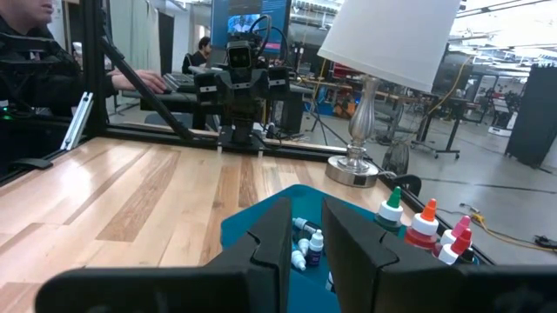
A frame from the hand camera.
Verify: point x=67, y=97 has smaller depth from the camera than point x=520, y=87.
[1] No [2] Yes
2
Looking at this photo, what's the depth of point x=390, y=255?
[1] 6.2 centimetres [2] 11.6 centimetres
1
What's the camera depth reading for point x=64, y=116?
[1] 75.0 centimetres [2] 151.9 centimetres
1
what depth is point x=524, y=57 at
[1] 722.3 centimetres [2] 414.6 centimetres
2
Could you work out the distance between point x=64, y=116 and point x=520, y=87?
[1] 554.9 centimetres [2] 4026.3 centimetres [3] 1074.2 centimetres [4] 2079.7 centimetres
1
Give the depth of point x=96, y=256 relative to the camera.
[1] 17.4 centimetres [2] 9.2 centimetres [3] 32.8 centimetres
3
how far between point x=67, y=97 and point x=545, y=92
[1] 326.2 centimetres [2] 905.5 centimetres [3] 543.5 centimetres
3
